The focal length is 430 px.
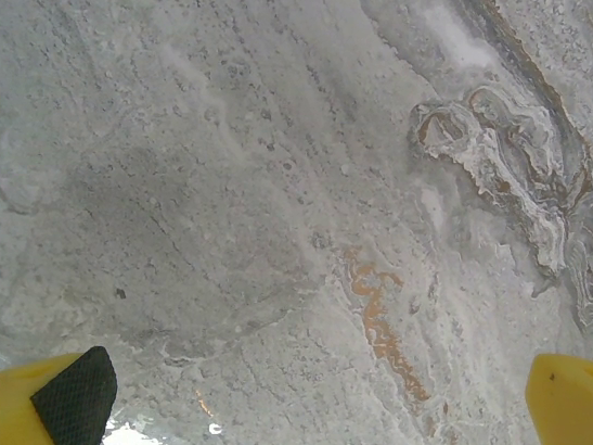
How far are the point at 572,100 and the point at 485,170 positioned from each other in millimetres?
59

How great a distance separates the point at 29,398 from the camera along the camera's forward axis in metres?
0.072

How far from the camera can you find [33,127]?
11.5cm

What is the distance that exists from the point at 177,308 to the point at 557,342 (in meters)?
0.170

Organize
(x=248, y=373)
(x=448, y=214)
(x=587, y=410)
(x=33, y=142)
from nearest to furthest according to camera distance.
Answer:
(x=587, y=410) → (x=33, y=142) → (x=248, y=373) → (x=448, y=214)

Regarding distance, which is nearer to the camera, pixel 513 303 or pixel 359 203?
pixel 359 203

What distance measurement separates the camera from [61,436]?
0.079 m

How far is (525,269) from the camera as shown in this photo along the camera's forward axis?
181 millimetres

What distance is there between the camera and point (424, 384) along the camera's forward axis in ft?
0.546

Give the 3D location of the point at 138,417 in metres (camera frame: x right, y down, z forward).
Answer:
(-0.048, 0.059, 0.130)

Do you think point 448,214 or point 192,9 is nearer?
point 192,9

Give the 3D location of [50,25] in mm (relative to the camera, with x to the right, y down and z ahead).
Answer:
(-66, -53, 114)

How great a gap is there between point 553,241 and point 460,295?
5.5cm

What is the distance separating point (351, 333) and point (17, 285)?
0.105m

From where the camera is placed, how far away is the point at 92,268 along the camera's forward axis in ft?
0.403

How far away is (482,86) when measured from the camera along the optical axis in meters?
0.165

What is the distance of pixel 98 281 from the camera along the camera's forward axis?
12.3 centimetres

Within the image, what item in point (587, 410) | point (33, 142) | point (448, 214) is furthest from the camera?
point (448, 214)

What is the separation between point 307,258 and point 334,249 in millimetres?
11

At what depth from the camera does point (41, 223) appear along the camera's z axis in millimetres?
118

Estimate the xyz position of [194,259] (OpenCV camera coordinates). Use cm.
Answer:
(-3.1, 1.1, 13.2)

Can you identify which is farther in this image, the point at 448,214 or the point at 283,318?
the point at 448,214
